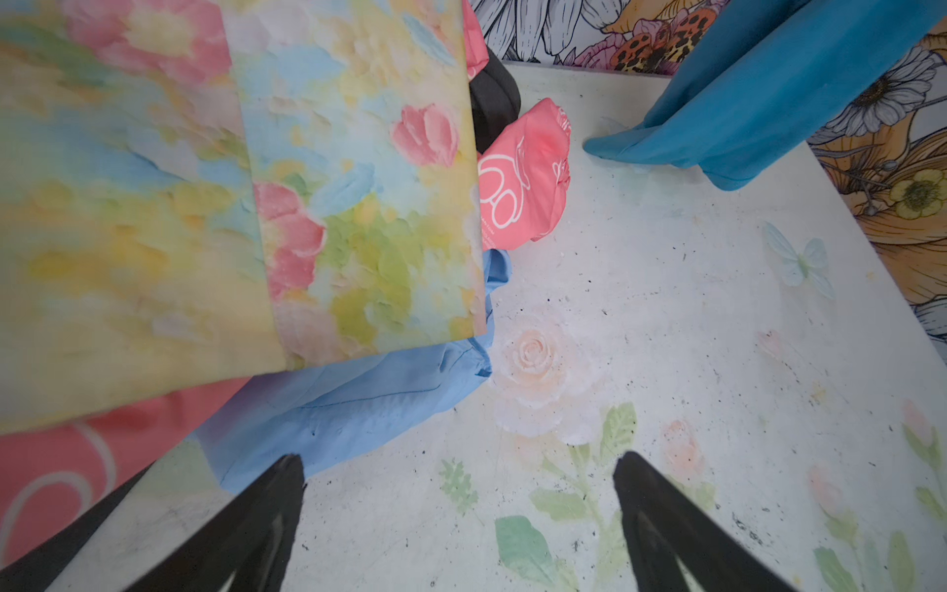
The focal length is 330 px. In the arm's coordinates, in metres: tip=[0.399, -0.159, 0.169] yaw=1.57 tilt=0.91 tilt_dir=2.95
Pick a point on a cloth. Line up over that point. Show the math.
Cloth: at (327, 414)
Where the gripper would land: (407, 458)
Error right in the picture ~ -0.050 m
Error up in the picture ~ 0.023 m
Picture right, in the arm's axes = (cos(yaw), sin(yaw)) = (cos(1.57), sin(1.57)) = (0.001, 1.000)
Picture up, in the arm's axes = (-sin(yaw), cos(yaw)) = (-1.000, 0.001)
Move = error right * picture right + error up * picture up = -0.050 * (0.001, 1.000) + 0.023 * (-1.000, 0.001) = (-0.023, -0.050) m
Goal = tip + move = (0.399, -0.159) + (-0.023, -0.050) = (0.376, -0.209) m
Length of the move = sqrt((-0.023)**2 + (-0.050)**2) = 0.055 m
Lined up to begin with (within 0.02 m)? 0.055 >= 0.02, so no
